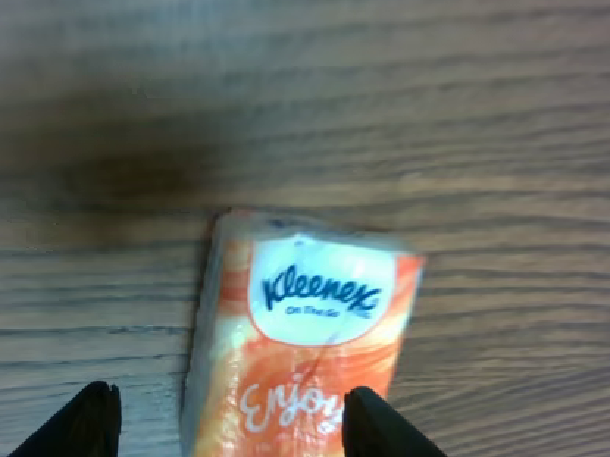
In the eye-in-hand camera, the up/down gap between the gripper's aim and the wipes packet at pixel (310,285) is 0.5 in up.
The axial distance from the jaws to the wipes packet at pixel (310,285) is 1.0 in.
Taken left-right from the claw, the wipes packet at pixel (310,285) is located 0.6 in right.
